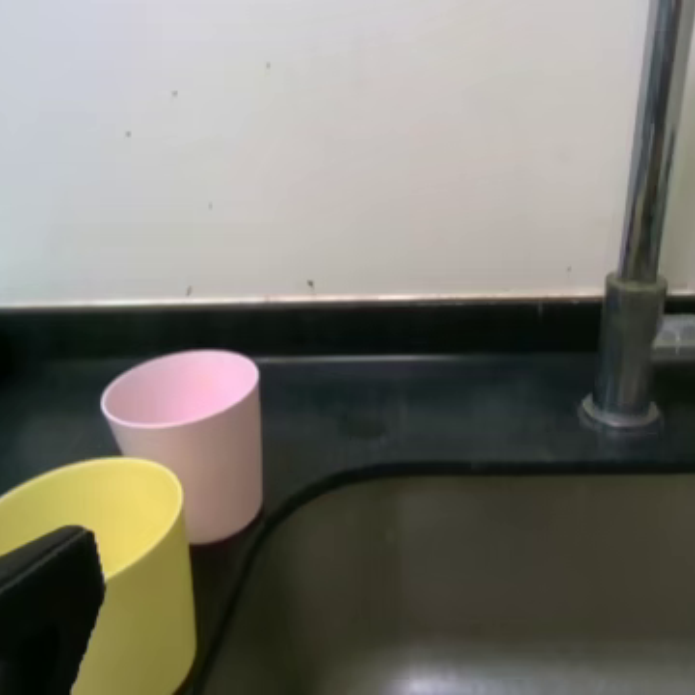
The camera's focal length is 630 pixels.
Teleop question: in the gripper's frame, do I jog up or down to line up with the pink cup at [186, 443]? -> down
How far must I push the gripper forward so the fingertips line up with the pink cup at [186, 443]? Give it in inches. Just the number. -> 6.4
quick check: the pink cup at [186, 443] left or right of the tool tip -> left
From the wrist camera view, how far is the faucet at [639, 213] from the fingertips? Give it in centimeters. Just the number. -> 31.6
